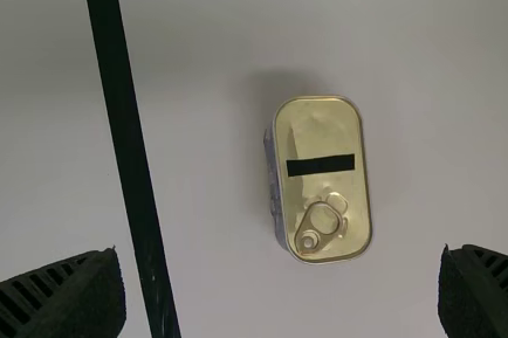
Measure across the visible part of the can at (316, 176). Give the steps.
Physical size ≈ 9.9 cm
Edges: (309, 97), (325, 261)
Size in pixels = sqrt((325 - 309)^2 + (261 - 97)^2) = 165 px
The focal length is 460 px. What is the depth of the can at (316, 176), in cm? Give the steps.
Distance = focal length * physical size / size in pixels = 460 * 9.9 / 165 = 27.6 cm
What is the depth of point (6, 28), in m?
0.271
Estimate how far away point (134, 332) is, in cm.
29.5
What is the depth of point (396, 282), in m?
0.346
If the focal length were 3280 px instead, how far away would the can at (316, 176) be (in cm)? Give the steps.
Distance = focal length * physical size / size in pixels = 3280 * 9.9 / 165 = 196.8 cm
